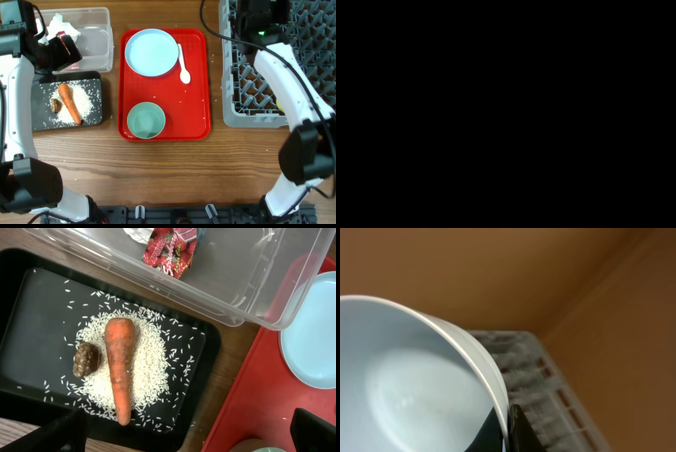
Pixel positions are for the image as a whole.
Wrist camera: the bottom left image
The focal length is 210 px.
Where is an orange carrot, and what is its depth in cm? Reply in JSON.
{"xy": [118, 366], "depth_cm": 25.9}
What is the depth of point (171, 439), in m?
0.310
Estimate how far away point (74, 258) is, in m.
0.262
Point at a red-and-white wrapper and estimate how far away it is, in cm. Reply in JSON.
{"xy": [172, 250], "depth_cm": 26.0}
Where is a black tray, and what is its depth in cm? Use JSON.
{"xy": [23, 312], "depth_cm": 25.8}
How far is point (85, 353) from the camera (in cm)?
25.0
